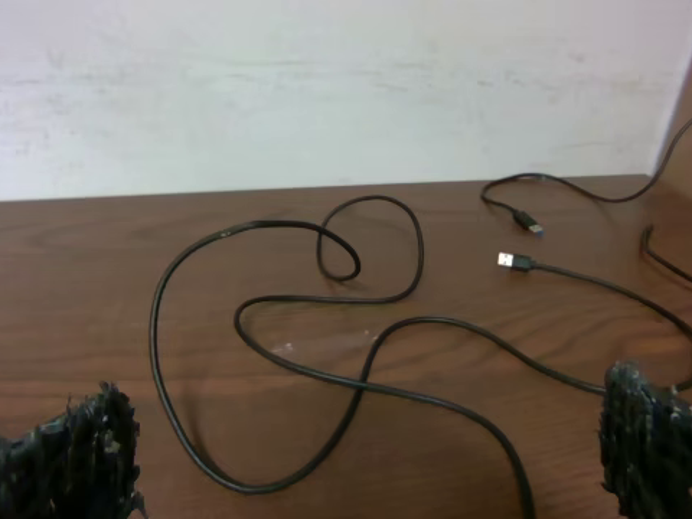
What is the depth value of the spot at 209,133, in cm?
56.8 centimeters from the camera.
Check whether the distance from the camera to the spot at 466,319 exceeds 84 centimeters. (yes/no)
No.
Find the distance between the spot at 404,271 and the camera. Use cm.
44.8 centimeters or so.
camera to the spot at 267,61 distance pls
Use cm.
It's about 53.3 centimeters away.
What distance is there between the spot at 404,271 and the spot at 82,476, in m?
It's about 0.382 meters.
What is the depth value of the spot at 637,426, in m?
I'd estimate 0.077 meters.
